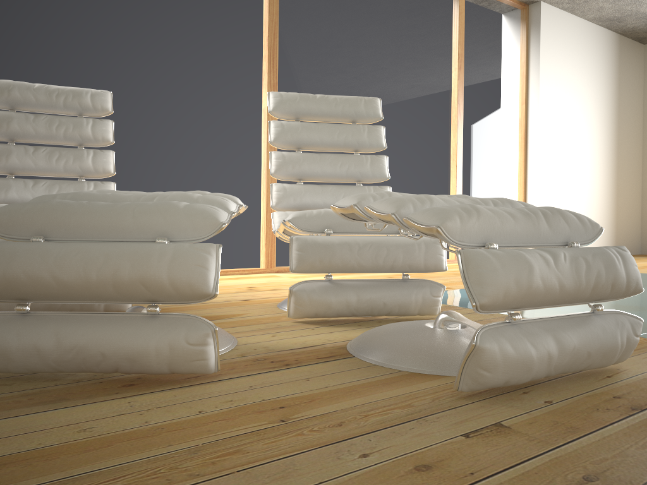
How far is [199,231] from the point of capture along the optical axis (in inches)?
51.0

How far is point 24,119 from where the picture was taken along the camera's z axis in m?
2.45

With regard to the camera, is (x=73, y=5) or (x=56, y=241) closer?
(x=56, y=241)

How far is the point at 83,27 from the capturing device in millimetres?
3010

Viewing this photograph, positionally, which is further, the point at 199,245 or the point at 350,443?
the point at 199,245

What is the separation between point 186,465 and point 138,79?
9.16ft

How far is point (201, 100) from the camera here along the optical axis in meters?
3.42

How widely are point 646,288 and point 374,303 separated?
1955mm

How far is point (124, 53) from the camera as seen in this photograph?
3143 mm

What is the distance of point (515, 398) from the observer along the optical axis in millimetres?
1133

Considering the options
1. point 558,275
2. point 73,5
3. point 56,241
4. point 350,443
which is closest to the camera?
point 350,443

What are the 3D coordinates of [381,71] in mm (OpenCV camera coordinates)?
(448, -1183, 4298)

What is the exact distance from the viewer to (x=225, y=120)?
11.5ft

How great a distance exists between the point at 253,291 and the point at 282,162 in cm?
67

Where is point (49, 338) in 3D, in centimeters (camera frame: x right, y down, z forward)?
(-57, 24, 117)

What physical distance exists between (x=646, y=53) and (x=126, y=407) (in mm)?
7235

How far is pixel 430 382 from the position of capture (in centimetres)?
124

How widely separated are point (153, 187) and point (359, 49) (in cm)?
190

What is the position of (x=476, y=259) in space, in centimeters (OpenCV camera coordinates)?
(30, 7, 111)

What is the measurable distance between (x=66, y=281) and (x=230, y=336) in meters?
0.57

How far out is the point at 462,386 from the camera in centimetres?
112

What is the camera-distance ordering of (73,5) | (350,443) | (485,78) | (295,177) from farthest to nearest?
(485,78) → (73,5) → (295,177) → (350,443)

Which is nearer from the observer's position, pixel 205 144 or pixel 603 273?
pixel 603 273
